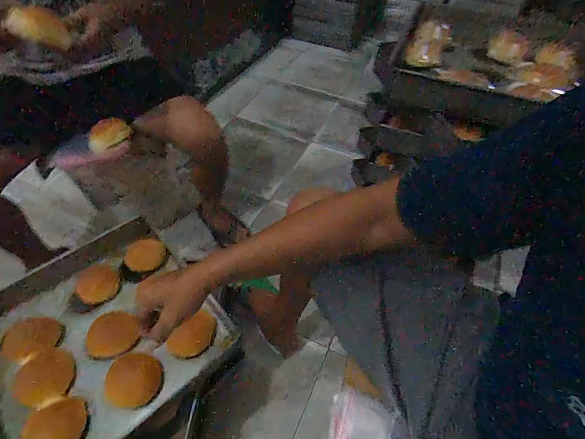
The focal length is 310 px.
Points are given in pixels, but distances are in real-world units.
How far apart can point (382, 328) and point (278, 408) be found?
0.503 meters

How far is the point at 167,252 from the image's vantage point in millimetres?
765

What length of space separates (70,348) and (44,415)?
0.129 meters

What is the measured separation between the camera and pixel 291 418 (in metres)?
0.781

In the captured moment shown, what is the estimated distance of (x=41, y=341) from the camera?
0.658 meters

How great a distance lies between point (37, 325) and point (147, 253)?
0.842 ft

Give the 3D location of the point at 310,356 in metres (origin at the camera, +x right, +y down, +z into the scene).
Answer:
(0.049, 0.372, 0.853)

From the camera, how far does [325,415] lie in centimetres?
77.1

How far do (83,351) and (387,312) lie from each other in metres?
0.635

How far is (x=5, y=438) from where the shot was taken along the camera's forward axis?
528 mm

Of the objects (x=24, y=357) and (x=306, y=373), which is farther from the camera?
(x=306, y=373)

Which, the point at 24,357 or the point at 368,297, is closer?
the point at 368,297

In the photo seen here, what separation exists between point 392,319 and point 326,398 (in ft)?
1.566

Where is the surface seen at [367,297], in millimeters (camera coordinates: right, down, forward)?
(108, 113, 454)

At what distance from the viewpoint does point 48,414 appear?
1.895 ft

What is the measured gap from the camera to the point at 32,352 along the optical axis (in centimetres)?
64.2

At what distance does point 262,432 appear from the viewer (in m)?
0.758

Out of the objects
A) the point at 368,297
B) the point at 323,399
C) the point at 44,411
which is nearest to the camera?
the point at 368,297

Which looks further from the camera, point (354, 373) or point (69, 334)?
point (69, 334)

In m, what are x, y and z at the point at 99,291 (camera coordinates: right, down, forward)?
(-0.445, 0.165, 0.725)

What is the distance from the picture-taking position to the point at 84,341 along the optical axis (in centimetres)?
67.0

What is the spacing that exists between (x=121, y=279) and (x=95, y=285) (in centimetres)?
5.6

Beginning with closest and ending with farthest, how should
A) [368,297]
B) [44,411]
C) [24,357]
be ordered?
[368,297]
[44,411]
[24,357]
